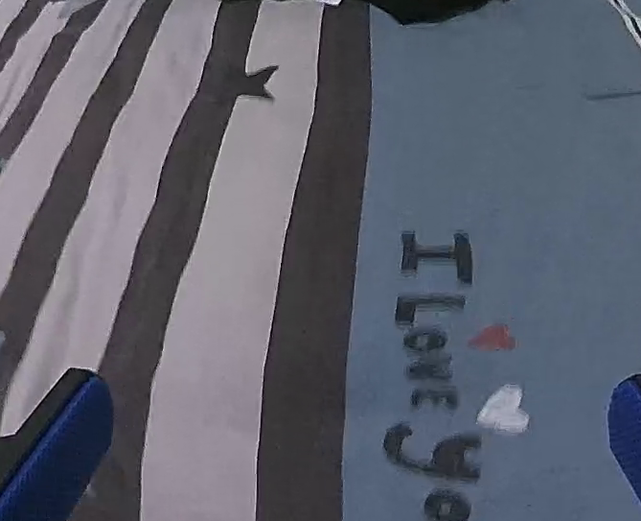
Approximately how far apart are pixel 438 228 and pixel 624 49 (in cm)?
23.4

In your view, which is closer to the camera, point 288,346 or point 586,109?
point 288,346

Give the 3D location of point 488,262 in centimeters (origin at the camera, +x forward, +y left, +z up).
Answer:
(31.8, -9.2, -0.2)

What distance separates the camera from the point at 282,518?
0.849ft

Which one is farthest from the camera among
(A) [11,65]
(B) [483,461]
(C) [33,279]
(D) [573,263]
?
(A) [11,65]

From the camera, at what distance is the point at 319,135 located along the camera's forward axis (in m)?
0.397

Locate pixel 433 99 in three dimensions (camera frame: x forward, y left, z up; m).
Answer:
(0.401, -0.080, 0.113)

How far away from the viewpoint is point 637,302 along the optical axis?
284 mm

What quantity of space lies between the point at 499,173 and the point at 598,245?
0.078 m

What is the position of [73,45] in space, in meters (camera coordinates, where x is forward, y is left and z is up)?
(0.544, 0.259, 0.215)

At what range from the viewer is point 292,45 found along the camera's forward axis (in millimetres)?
466

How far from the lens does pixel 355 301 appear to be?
1.043 feet

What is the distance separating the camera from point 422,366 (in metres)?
0.290

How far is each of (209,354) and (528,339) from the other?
16.8 cm

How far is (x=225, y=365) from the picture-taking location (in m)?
0.309

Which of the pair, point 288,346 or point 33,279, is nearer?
point 288,346

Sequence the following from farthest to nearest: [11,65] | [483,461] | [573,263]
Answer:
[11,65] > [573,263] > [483,461]

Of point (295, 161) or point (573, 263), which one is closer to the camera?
point (573, 263)

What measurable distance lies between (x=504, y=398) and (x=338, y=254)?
0.124m

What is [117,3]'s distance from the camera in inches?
22.86

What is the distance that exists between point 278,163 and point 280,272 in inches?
3.46

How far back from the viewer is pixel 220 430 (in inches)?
11.35

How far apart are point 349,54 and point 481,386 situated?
28.6 cm
